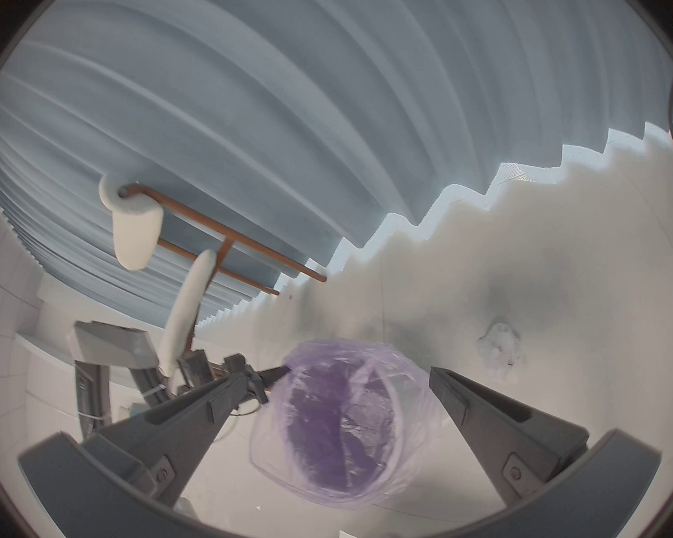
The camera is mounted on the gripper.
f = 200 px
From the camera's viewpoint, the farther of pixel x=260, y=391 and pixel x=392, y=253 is pixel x=392, y=253.
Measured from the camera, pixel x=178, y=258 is 79 cm away.
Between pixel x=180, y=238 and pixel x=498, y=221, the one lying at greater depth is pixel x=180, y=238.
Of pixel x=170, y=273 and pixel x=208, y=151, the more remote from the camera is pixel x=170, y=273.
